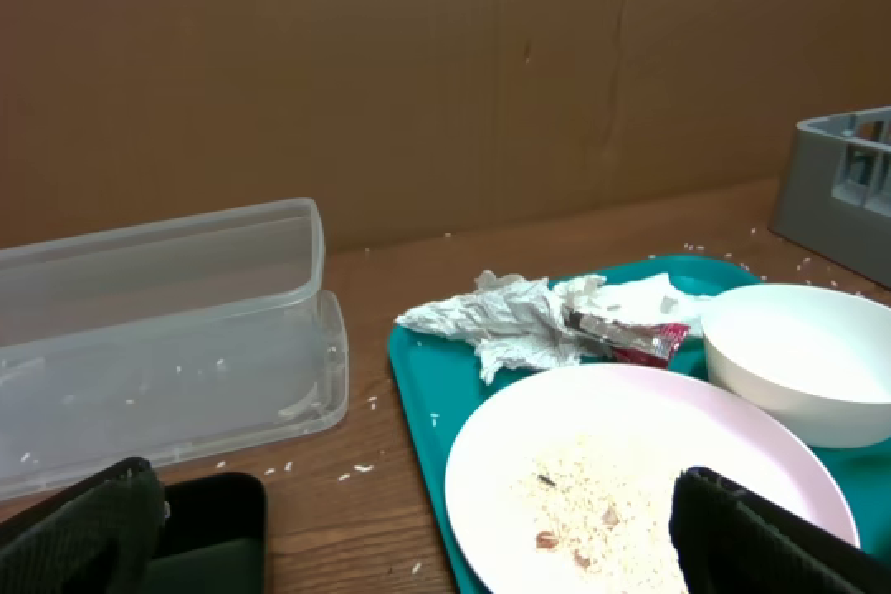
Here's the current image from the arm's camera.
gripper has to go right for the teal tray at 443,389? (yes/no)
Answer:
Yes.
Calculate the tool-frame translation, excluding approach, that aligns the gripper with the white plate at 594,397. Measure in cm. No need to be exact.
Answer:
Shift 11 centimetres right and 13 centimetres down.
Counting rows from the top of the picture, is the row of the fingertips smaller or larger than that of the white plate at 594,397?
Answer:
The row number is larger for the fingertips.
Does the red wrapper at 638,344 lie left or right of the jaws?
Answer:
Right.
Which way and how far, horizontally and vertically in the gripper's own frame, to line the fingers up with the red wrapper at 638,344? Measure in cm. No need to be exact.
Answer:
You'd move 14 centimetres right and 11 centimetres down.
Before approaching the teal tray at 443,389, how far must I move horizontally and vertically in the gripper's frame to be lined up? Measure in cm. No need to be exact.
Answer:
You'd move 2 centimetres right and 15 centimetres down.
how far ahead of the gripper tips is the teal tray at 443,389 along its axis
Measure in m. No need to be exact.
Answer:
That'd be 0.24 metres.
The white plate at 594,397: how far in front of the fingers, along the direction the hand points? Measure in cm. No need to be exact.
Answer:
20 centimetres more.
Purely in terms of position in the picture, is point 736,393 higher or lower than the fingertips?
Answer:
Point 736,393 is higher in the picture.
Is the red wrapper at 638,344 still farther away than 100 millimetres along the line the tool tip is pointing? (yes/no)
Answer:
Yes.
